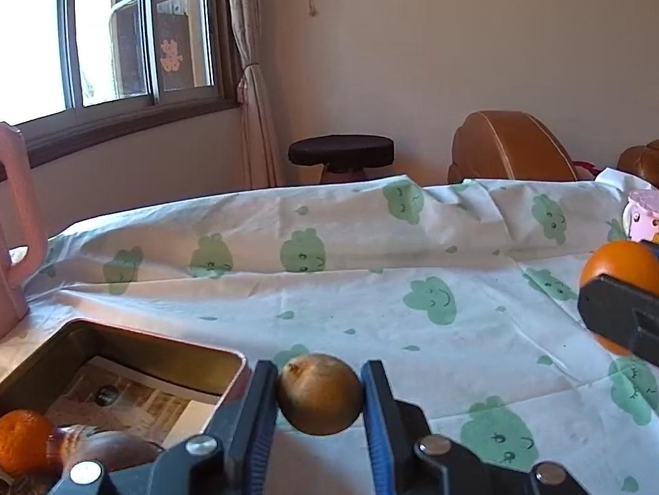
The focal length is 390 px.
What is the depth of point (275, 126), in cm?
245.5
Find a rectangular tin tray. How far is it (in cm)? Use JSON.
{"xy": [62, 357], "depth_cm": 22.3}
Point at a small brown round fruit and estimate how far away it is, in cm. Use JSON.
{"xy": [320, 394], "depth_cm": 10.2}
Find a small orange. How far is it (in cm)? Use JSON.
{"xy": [19, 437], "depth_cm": 14.9}
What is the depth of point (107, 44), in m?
1.24
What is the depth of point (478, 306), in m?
0.30
